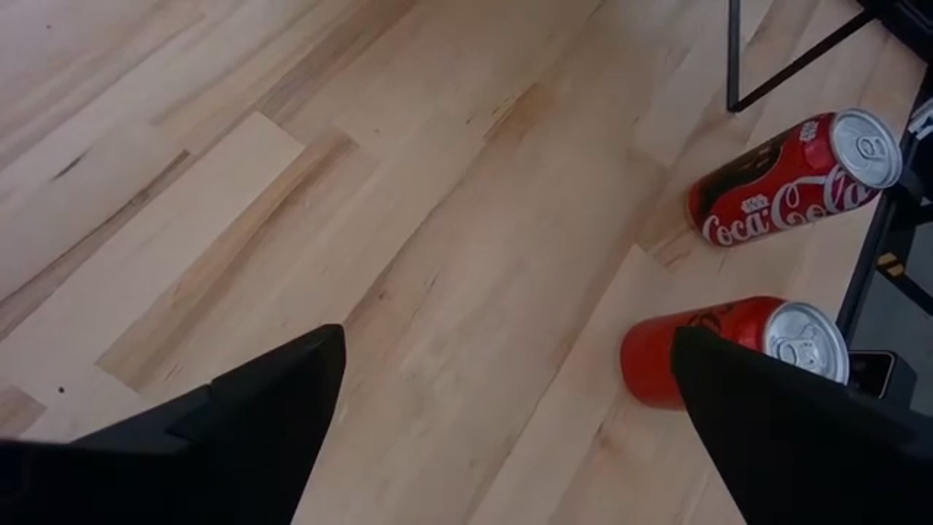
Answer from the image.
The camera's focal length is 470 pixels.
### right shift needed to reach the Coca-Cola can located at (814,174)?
Yes

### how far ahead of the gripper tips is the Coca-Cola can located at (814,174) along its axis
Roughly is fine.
19 cm

